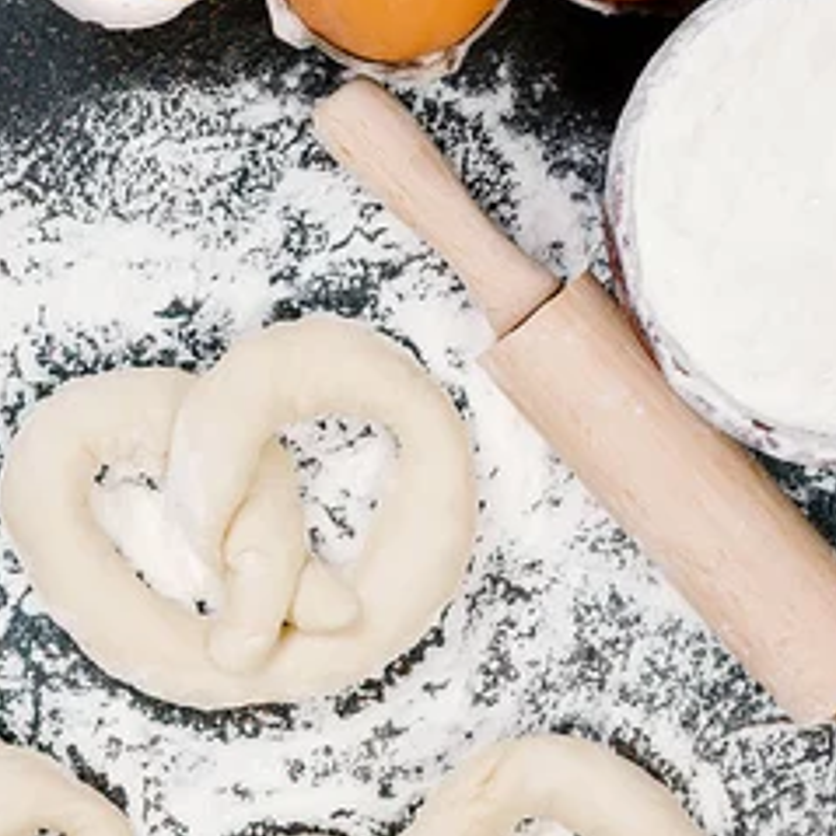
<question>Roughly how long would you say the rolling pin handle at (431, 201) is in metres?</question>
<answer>About 0.06 m.</answer>
